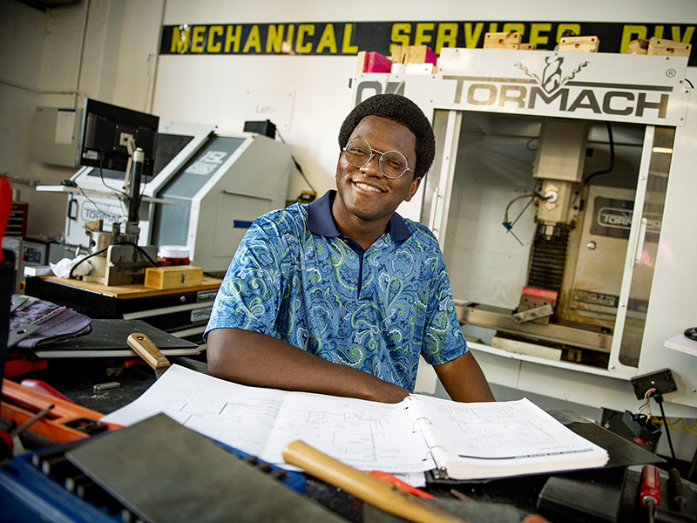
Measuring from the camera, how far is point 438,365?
132 cm

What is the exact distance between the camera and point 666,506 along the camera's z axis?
0.65 m

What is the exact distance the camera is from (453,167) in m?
2.34

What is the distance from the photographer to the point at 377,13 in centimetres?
337

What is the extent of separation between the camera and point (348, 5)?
3441 millimetres

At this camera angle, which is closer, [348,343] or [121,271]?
[348,343]

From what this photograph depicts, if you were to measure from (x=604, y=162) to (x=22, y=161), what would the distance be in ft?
15.2

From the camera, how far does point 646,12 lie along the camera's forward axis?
9.17 feet

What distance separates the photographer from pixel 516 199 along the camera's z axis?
2895 millimetres

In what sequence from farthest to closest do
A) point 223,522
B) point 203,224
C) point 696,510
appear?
point 203,224 → point 696,510 → point 223,522

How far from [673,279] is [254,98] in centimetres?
306

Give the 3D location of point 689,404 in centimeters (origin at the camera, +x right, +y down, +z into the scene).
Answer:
(144, 60, 200)

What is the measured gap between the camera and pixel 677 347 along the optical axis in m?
1.80

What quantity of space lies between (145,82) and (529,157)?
3213mm

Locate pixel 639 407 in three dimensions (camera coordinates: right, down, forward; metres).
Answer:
(1.31, 0.66, 2.14)

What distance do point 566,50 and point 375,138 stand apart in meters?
1.43

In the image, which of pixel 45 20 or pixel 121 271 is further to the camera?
pixel 45 20

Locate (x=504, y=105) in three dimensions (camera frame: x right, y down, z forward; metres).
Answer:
(0.72, -0.72, 2.19)

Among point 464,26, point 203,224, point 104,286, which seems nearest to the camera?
point 104,286

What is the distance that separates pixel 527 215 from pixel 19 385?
9.24 ft

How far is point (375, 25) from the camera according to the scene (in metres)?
3.38

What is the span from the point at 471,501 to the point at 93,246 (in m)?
2.03

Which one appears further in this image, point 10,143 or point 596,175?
point 10,143
